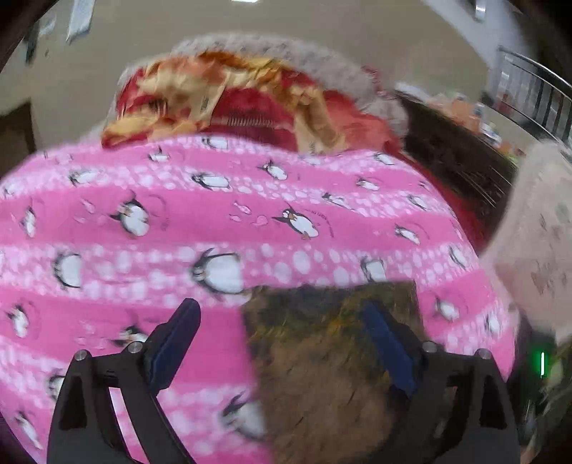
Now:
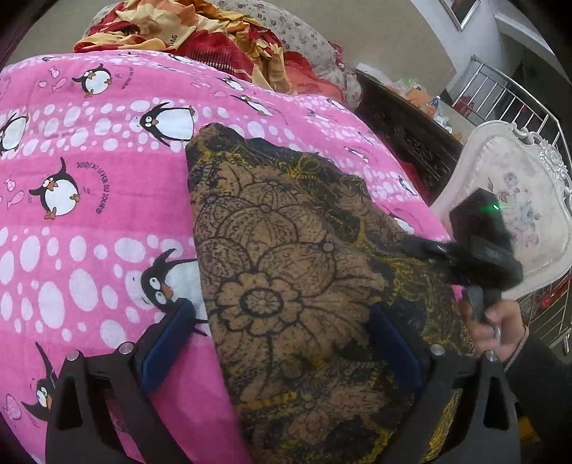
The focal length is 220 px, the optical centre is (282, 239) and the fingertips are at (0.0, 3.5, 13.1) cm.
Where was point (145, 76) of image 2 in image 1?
[181, 214]
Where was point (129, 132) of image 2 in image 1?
[185, 287]
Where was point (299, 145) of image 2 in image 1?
[345, 266]
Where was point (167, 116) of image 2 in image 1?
[215, 265]
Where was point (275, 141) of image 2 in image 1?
[321, 272]
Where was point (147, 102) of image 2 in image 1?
[192, 250]
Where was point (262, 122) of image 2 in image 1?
[306, 250]
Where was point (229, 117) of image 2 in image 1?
[274, 254]
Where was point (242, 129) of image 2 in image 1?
[288, 266]
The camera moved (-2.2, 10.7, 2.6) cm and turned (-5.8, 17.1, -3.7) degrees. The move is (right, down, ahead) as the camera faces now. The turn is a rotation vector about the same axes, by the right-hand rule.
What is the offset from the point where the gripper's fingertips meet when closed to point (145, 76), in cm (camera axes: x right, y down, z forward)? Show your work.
In image 1: (181, 214)
Lens distortion: too large to triangulate
Estimated depth ≈ 14.2 cm
Right of the camera ≈ -13.9 cm
Down from the camera ≈ -16.5 cm
From the fingertips = (right, down, depth) − fingertips = (-13.9, -16.5, 14.2) − (0.0, 3.5, 13.1) = (-13.9, -20.0, 1.1) cm
Would closing now pinch that exact spot? no
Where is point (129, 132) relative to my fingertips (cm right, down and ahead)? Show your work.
In image 1: (185, 287)
Lens distortion: too large to triangulate
Estimated depth ≈ 12.9 cm
Right of the camera ≈ -12.3 cm
Down from the camera ≈ -8.5 cm
From the fingertips = (right, down, depth) − fingertips = (-12.3, -8.5, 12.9) − (0.0, 3.5, 13.1) = (-12.3, -12.0, -0.2) cm
Would closing now pinch that exact spot? no
